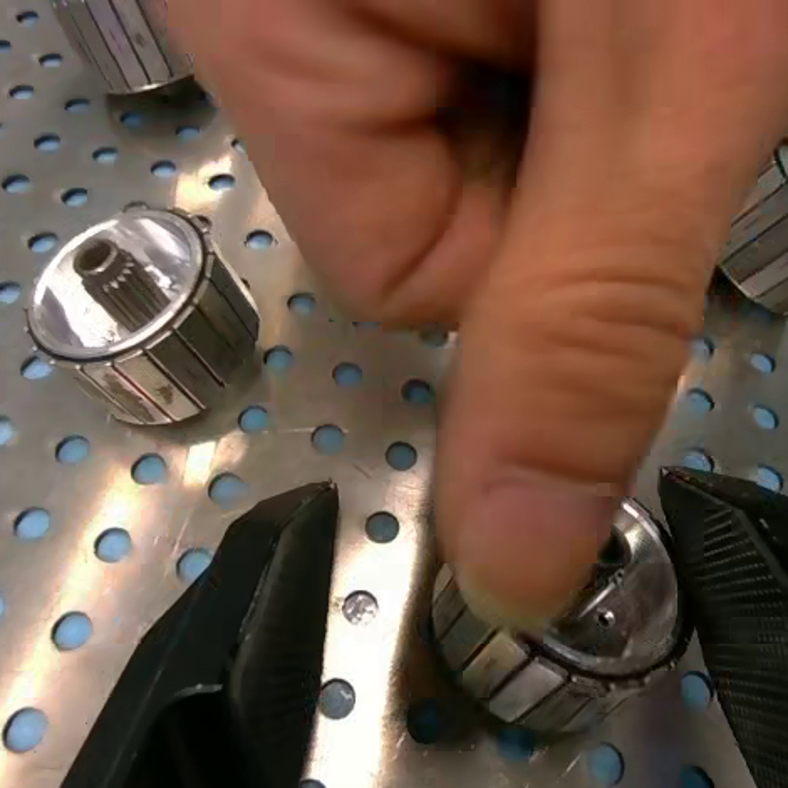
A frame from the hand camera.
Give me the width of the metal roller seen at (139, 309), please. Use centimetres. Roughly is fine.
Close to 4 cm.
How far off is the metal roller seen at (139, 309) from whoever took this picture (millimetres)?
About 117 mm from the camera.
